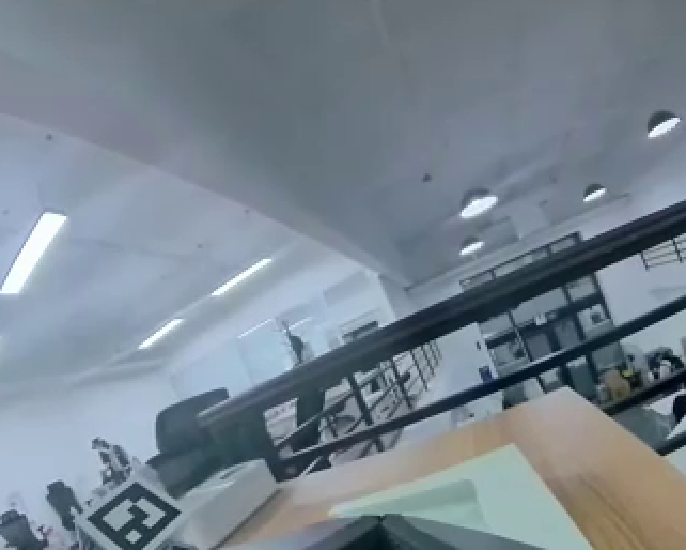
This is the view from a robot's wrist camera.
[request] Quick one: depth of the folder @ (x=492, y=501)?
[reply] approximately 0.21 m
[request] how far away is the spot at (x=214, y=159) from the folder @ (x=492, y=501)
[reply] approximately 1.97 m
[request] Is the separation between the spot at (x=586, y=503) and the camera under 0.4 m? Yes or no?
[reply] yes
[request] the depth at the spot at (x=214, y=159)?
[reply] approximately 1.79 m
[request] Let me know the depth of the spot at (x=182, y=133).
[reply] approximately 1.58 m
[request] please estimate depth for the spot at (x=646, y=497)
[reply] approximately 0.17 m
